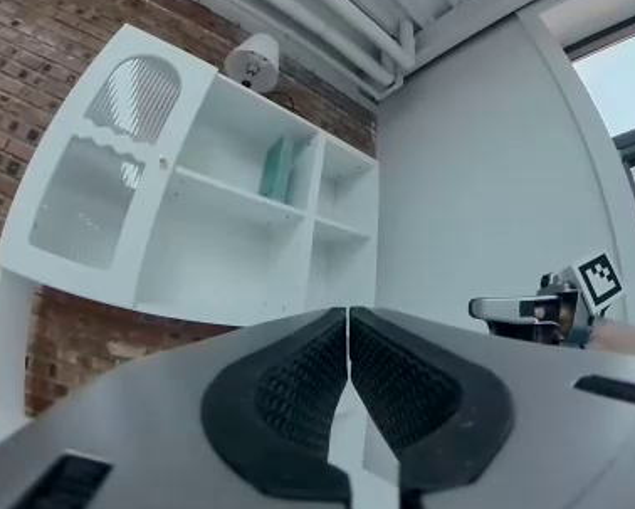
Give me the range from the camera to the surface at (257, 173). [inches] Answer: 36.2
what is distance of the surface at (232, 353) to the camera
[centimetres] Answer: 7.7
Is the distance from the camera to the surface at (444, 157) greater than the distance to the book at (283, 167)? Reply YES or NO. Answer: YES
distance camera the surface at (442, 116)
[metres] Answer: 1.071
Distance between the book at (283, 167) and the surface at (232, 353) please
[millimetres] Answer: 731
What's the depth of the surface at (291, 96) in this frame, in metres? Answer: 1.101
